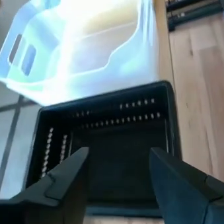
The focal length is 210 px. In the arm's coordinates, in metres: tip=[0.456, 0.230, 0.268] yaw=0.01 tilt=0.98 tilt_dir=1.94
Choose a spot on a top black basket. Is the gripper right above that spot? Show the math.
Top black basket: pixel (106, 149)
Going straight down, the gripper lands at: (197, 217)
Gap right in the picture ~ -0.071 m
Gap up in the picture ~ 0.066 m
Picture right, in the arm's axes = (cos(yaw), sin(yaw)) = (cos(0.01), sin(0.01)) = (1.000, 0.010)
Picture up, in the arm's axes = (-sin(yaw), cos(yaw)) = (-0.010, 1.000)
Move = gap right * picture right + gap up * picture up = -0.071 * (1.000, 0.010) + 0.066 * (-0.010, 1.000) = (-0.072, 0.065) m
New position = tip + move = (0.456, 0.230) + (-0.072, 0.065) = (0.384, 0.295) m
Distance to move = sqrt((-0.072)**2 + 0.065**2) = 0.097 m
Lined up (within 0.02 m)? 0.097 >= 0.02, so no
